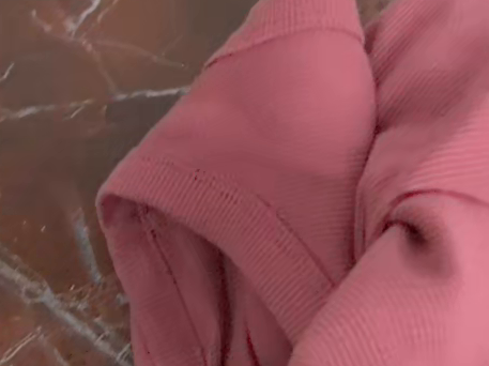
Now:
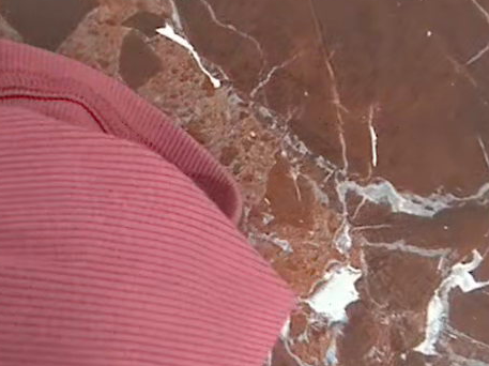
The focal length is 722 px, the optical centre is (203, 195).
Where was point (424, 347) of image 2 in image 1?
out of view
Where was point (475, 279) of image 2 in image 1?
out of view
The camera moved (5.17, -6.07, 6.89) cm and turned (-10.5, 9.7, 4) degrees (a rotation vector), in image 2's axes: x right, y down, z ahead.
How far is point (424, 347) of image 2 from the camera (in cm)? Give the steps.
Same point in image 1: out of view, so can't triangulate
Depth ≈ 25.4 cm
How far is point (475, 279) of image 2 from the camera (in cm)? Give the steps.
Same point in image 1: out of view, so can't triangulate
Depth ≈ 26.4 cm
